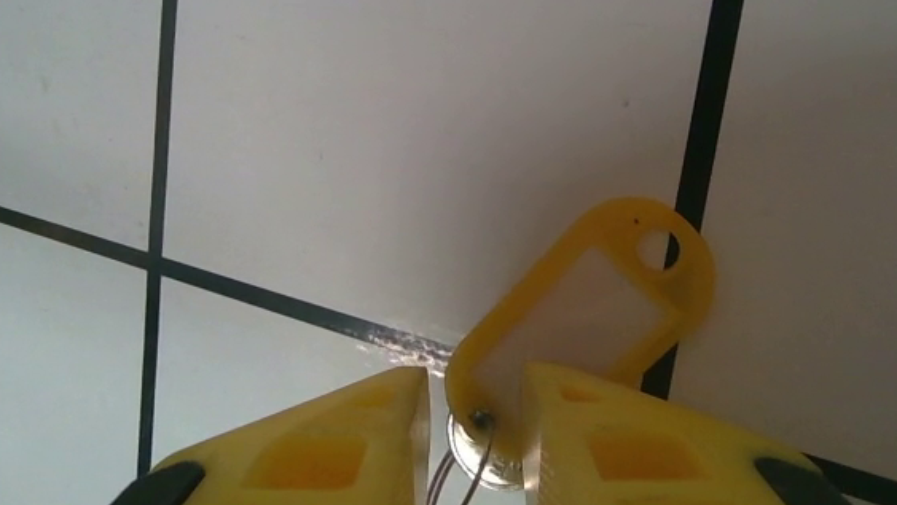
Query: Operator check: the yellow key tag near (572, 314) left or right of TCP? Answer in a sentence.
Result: With the gripper as reference, the yellow key tag near (572, 314) sits to the right.
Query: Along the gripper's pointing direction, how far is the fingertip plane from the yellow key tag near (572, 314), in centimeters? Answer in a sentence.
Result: Projected onto the approach axis, the distance from the fingertips to the yellow key tag near (572, 314) comes to 0.7 centimeters.
